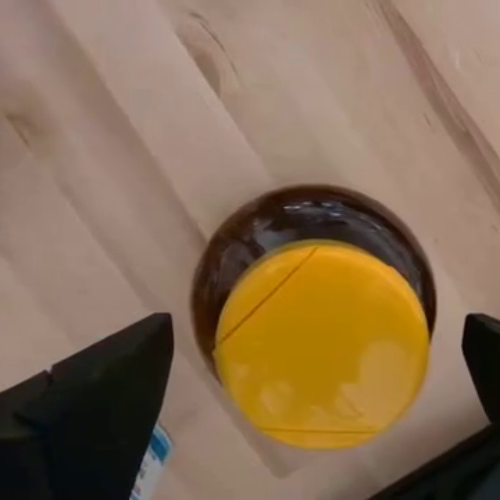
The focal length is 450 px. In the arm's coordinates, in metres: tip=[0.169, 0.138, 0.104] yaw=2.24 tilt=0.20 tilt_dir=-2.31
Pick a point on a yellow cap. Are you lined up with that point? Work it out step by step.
Yellow cap: at (320, 340)
Going straight down, the gripper lands at: (324, 331)
Error right in the image ≈ -0.002 m
Error up in the image ≈ 0.001 m
Image right, in the arm's axes = (cos(yaw), sin(yaw)) = (cos(2.24), sin(2.24)) = (-0.620, 0.784)
Image up, in the arm's axes = (-sin(yaw), cos(yaw)) = (-0.784, -0.620)
Move = error right × image right + error up × image up = -0.002 × (-0.620, 0.784) + 0.001 × (-0.784, -0.620) = (0.000, -0.002) m
Target = tip + move = (0.169, 0.138) + (0.000, -0.002) = (0.169, 0.136) m
Distance to move = √(0.000² + (-0.002)²) = 0.002 m
Lined up (within 0.02 m)? 0.002 < 0.02, so yes
